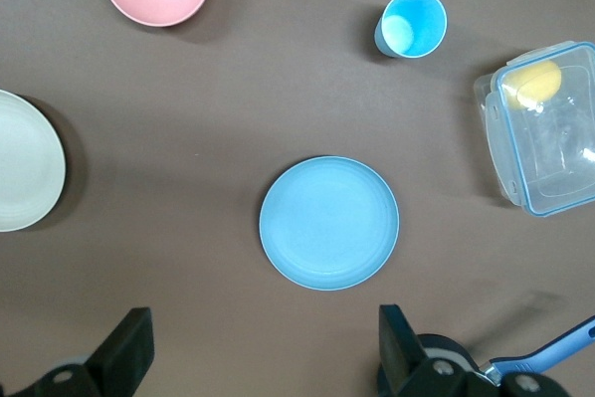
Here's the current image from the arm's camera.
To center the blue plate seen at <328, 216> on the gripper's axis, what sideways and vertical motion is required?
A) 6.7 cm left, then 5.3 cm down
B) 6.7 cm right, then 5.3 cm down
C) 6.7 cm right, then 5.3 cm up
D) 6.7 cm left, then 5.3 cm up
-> B)
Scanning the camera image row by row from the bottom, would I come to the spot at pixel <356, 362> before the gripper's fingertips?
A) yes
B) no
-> A)
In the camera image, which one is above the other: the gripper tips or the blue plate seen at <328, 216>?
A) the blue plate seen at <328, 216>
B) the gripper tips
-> A)
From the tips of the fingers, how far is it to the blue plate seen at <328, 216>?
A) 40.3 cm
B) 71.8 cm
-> A)
